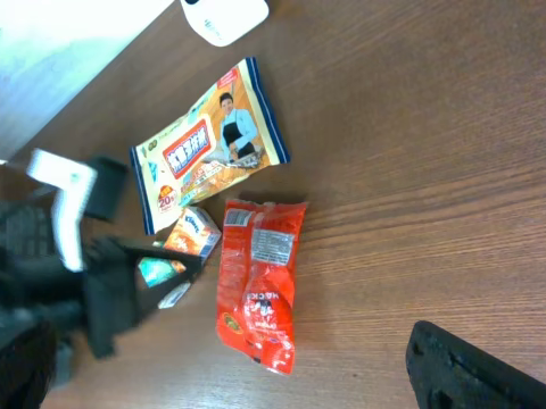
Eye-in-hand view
In standard image coordinates, where y grows downward, which of the packet at (222, 142) or the orange pack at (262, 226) has the smaller y value?
The packet.
If the image is revealed gradually from the bottom up, which of the orange pack or the packet at (222, 142) appears last?
The packet.
